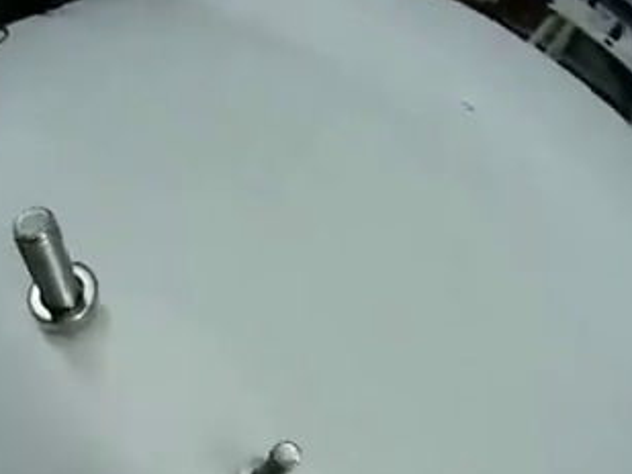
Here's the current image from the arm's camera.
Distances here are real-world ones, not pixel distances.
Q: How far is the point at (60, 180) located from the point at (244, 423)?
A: 19.8 cm
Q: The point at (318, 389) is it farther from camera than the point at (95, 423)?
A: yes
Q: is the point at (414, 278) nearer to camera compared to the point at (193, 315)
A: no
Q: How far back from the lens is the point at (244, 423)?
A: 17.8 cm
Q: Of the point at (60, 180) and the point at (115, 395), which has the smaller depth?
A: the point at (115, 395)
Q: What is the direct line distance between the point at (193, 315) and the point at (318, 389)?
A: 7.2 cm
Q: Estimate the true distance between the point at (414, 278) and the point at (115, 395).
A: 18.2 cm
